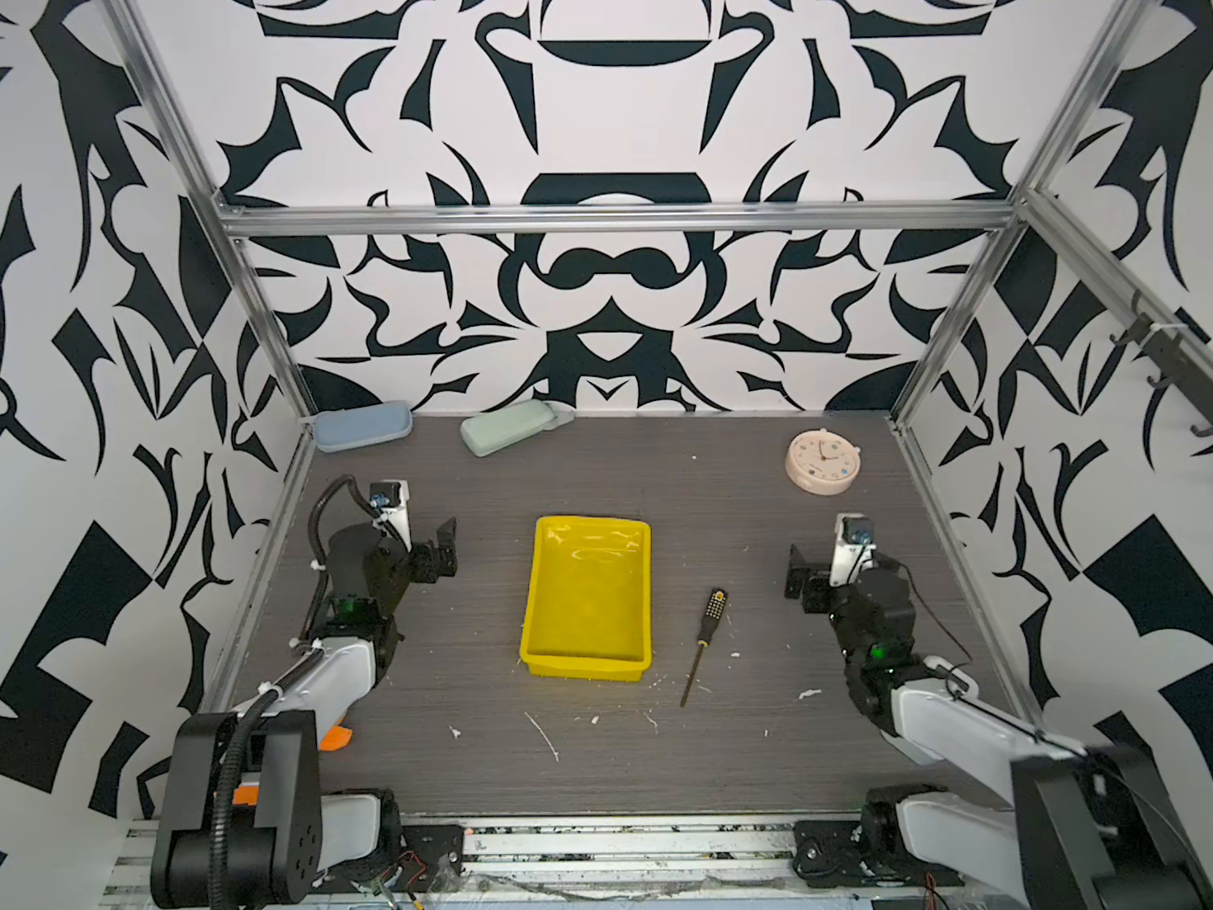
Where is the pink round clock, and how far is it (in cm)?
(824, 461), 112.9 cm
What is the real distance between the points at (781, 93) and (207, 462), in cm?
97.9
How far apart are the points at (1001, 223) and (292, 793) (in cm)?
116.3
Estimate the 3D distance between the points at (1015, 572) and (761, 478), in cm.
41.1
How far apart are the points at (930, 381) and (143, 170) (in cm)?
129.6
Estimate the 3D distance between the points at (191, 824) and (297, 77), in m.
0.864
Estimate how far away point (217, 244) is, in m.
0.965
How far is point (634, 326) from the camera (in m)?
1.121
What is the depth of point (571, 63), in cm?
80.8
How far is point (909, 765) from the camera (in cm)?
82.9
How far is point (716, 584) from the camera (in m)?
0.993
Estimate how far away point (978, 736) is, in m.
0.531
